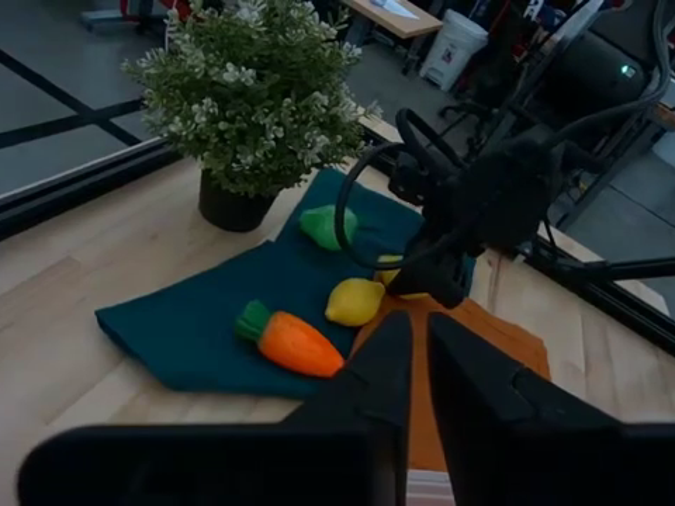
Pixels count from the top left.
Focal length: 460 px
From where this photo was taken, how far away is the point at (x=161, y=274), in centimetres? 39.3 centimetres
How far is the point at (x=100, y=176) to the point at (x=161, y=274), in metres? 0.120 metres
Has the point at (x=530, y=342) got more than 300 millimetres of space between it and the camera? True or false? true
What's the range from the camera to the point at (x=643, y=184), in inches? 173.6 inches
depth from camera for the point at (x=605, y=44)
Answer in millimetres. 309 millimetres
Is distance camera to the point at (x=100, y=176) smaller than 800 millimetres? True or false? true
